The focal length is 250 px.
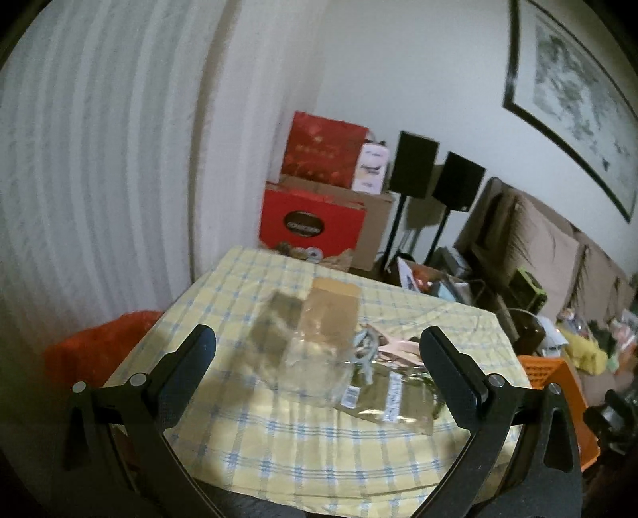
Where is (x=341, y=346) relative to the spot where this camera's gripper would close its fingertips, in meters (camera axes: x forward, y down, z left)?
(0.157, 0.076, -0.031)

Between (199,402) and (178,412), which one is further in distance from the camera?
(199,402)

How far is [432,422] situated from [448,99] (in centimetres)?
119.7

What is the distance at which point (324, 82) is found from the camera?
87.5cm

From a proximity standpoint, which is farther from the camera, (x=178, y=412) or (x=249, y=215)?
(x=249, y=215)

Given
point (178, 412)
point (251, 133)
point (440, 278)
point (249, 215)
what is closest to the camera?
point (178, 412)

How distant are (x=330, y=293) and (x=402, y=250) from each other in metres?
1.037

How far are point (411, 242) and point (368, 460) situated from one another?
3.720ft

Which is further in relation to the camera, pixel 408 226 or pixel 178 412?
pixel 408 226

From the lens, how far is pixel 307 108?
0.806 metres

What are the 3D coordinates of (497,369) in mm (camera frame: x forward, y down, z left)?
(299, 189, -303)

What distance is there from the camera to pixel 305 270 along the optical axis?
17.57 inches

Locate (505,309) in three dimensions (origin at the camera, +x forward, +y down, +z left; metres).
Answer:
(0.581, 0.160, -0.577)

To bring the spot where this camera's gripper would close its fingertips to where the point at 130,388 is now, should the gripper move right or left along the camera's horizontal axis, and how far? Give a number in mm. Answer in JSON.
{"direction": "left", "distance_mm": 60}

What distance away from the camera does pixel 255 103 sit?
0.401 meters

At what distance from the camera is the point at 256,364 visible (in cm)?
25.4

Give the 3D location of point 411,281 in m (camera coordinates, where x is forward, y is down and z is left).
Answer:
(0.784, 0.082, -0.319)

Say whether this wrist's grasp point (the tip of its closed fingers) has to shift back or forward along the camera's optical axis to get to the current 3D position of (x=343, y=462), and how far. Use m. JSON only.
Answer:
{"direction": "forward", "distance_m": 0.037}

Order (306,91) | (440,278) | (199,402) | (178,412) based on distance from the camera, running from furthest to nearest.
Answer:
(440,278), (306,91), (199,402), (178,412)

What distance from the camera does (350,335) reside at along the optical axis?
282 mm

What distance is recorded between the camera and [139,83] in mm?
213

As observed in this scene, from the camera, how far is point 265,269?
42.3 centimetres

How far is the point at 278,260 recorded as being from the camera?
457mm

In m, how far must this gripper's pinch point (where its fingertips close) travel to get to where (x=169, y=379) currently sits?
0.083

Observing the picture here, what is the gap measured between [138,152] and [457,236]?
4.303 ft

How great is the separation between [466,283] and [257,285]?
81.1 centimetres

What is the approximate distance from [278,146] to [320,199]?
0.200 m
